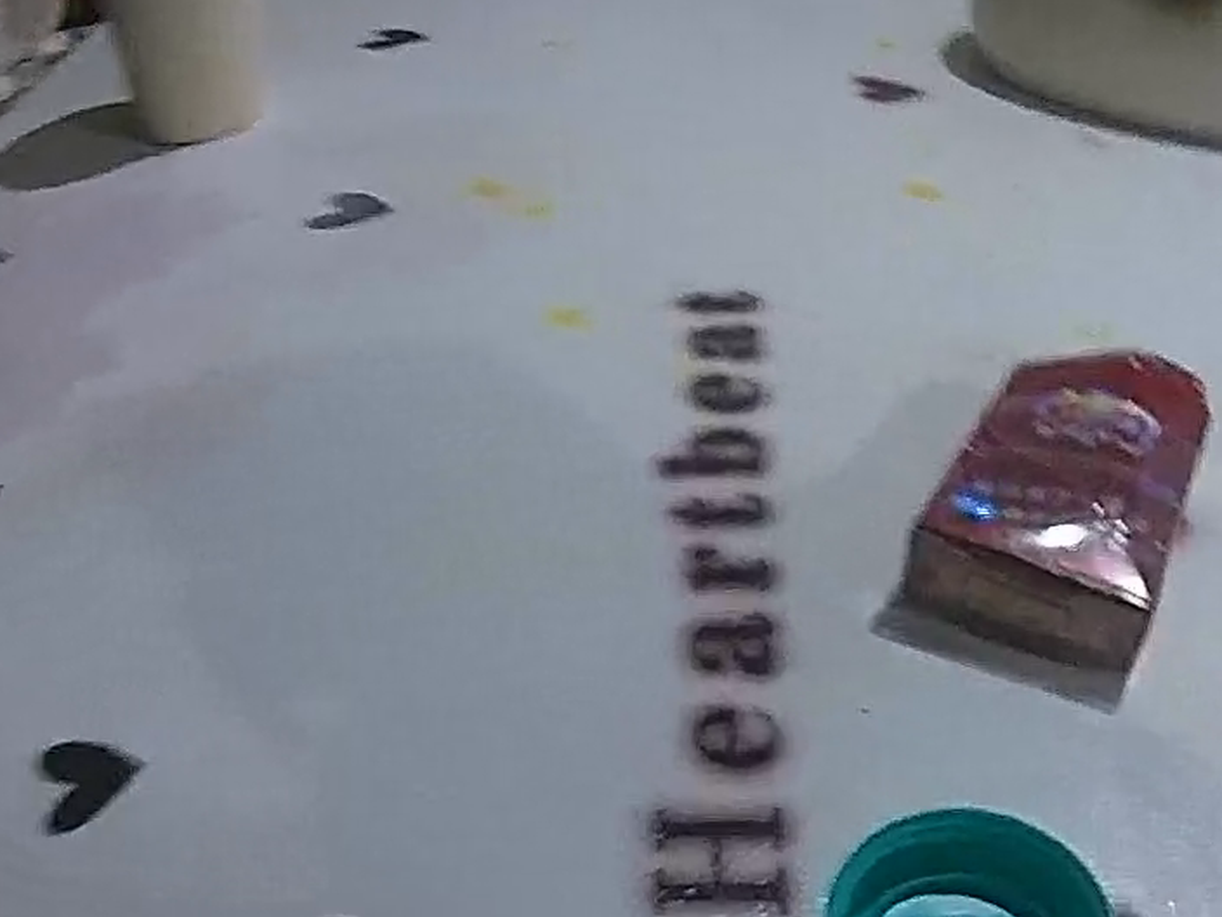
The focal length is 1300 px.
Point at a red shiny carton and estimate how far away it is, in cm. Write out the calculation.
Location: (1063, 504)
Edges: (947, 472), (1175, 544)
Size in the image = √((1175 - 947)² + (544 - 472)²) = 239 px
Actual size ≈ 5.4 cm
Depth = focal length · actual size / size in the image = 1300 · 5.4 / 239 = 29.4 cm
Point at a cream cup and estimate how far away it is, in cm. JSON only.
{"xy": [186, 0], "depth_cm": 42.3}
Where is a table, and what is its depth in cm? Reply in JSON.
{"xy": [290, 495], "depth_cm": 31.1}
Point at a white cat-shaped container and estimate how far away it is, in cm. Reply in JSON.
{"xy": [1167, 18], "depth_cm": 47.2}
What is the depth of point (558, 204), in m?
0.431
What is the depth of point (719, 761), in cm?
25.8
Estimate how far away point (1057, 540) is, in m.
0.275
